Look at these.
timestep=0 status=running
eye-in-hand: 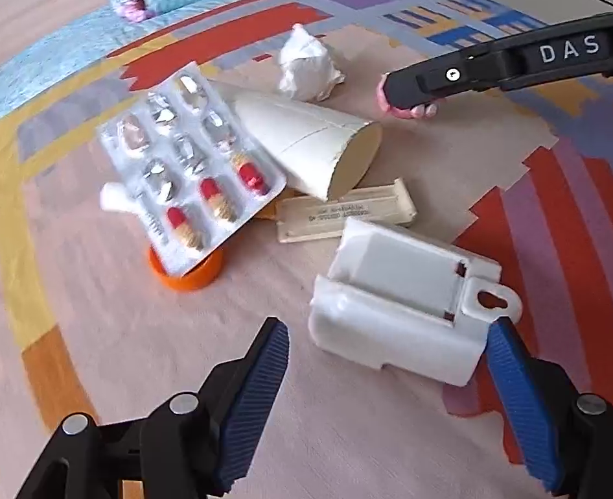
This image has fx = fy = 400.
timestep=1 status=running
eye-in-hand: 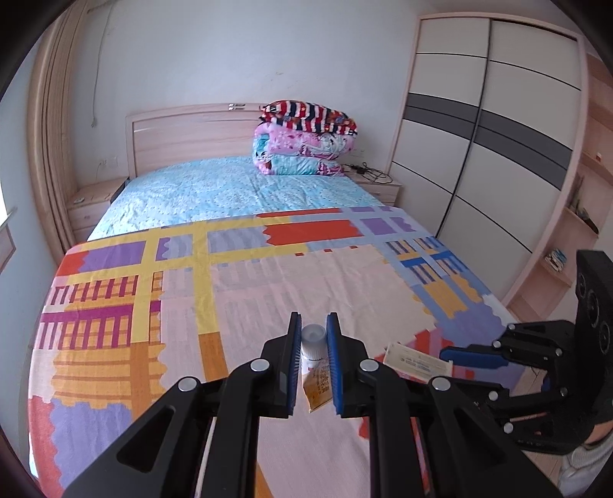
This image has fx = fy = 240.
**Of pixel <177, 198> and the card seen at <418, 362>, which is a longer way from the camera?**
pixel <177, 198>

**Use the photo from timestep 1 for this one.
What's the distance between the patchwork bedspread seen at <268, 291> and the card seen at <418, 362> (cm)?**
around 20.3 centimetres

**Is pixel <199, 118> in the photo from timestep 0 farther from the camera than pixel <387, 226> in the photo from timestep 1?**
nope

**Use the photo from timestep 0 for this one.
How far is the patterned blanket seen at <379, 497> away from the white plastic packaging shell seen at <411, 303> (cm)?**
around 6.4 centimetres

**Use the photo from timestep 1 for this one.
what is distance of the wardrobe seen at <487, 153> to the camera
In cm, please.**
around 124.9 centimetres

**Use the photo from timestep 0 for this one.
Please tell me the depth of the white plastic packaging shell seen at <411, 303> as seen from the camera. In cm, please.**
around 11.7 centimetres

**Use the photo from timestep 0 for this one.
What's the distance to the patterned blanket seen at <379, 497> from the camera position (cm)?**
around 10.5 centimetres

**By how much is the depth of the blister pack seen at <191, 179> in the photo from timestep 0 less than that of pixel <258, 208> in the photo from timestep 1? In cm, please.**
88.7 centimetres

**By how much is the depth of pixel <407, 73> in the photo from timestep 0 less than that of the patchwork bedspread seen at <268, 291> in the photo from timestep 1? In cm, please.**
14.2 centimetres

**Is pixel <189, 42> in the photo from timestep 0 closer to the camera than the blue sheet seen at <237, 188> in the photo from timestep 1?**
yep

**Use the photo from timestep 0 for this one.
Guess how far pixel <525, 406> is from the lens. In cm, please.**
around 7.5 centimetres

